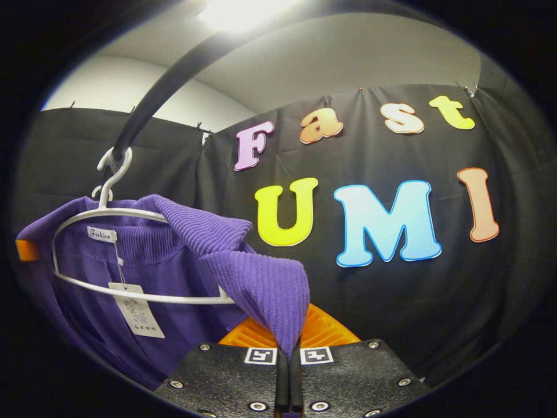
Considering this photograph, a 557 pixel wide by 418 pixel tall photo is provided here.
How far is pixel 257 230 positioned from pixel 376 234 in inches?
21.23

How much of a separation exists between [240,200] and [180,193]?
48.7 centimetres

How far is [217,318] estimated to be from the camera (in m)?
0.176

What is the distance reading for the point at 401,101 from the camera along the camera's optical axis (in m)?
0.666

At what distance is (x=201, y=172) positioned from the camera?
1.216 meters

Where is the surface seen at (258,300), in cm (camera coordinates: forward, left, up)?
(9.2, 1.2, -5.8)

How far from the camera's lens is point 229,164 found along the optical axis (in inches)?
44.63

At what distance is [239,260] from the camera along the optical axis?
0.358ft

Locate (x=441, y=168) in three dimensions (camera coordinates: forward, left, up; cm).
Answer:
(51.6, -65.3, 19.6)

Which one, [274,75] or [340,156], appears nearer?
[340,156]

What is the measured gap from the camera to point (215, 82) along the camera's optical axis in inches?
71.98

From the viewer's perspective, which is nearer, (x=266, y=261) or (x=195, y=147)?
(x=266, y=261)

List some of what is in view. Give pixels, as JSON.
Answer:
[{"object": "white hanger", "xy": [104, 203]}]

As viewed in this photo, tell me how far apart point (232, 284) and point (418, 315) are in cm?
71.2

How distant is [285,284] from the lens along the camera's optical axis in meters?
0.104

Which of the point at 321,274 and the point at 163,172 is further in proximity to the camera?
the point at 163,172

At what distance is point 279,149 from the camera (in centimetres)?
96.6

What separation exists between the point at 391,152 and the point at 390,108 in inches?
13.52
